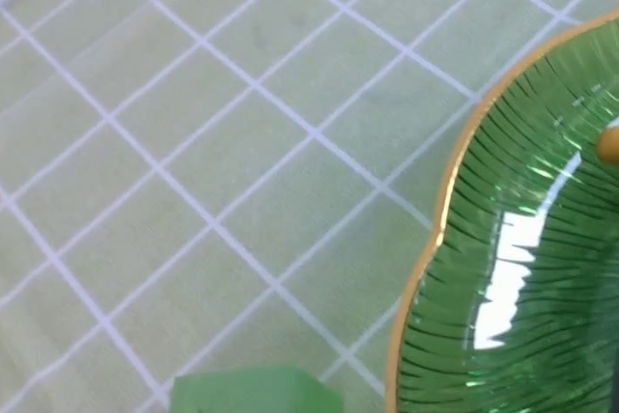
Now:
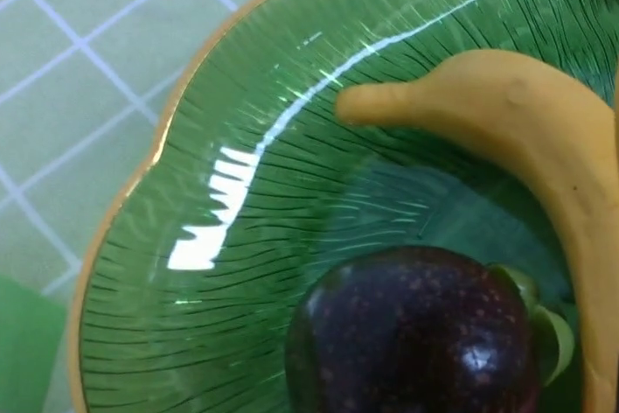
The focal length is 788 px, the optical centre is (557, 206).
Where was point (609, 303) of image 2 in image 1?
out of view
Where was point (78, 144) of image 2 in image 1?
[329, 231]
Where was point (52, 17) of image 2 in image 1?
[285, 110]
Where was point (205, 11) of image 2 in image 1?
[431, 92]
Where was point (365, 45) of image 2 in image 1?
out of view
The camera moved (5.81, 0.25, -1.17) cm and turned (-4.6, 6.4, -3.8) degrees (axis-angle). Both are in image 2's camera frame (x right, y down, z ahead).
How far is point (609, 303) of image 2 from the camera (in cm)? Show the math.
Match in image 1: out of view, so can't triangulate
Estimated depth ≈ 18.5 cm
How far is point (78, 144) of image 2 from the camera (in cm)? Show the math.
Match in image 1: (329, 231)
Lens distortion: small
With the camera's turn undone = (329, 231) rotated by (4.6, -6.4, 3.8) degrees = (231, 149)
Parallax in x = 231 - 78 = 153 px
Pixels from centre = 231 - 557 = -326 px
Depth = (focal length × move right - pixels from centre × move ahead) / parallax = (788 × 5.81 - (-326) × (-1.17)) / 153 = (4578.28 - 381.42) / 153 = 4196.86 / 153 = 27.4 cm
